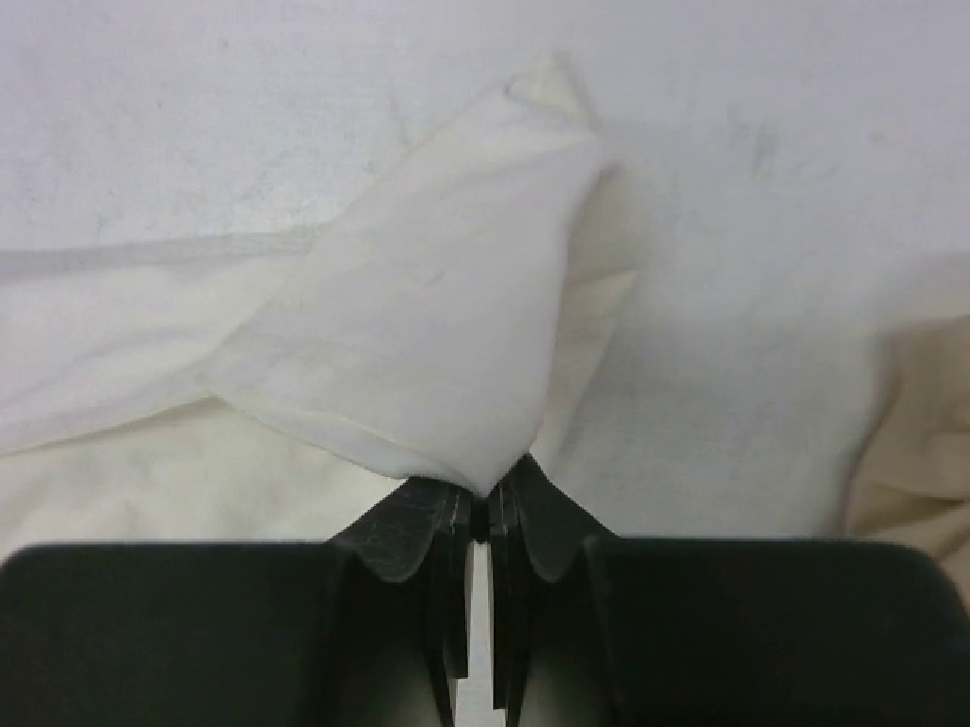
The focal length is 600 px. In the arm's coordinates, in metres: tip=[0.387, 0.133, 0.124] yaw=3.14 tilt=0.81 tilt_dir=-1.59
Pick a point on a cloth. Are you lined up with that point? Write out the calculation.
Cloth: at (911, 488)
Where the gripper would land if it went straight down: (469, 386)
Gap right in the picture: about 0.175 m
Gap up in the picture: about -0.037 m
Picture right, in the arm's axes = (cos(yaw), sin(yaw)) = (cos(3.14), sin(3.14)) = (-1.000, 0.002)
Picture up, in the arm's axes = (-sin(yaw), cos(yaw)) = (-0.002, -1.000)
Move = gap right * picture right + gap up * picture up = 0.175 * (-1.000, 0.002) + (-0.037) * (-0.002, -1.000) = (-0.175, 0.037) m
Target = tip + move = (0.387, 0.133) + (-0.175, 0.037) = (0.212, 0.170) m
Length of the move = sqrt((-0.175)^2 + 0.037^2) = 0.179 m
Lined up (within 0.02 m)? 0.179 >= 0.02, so no
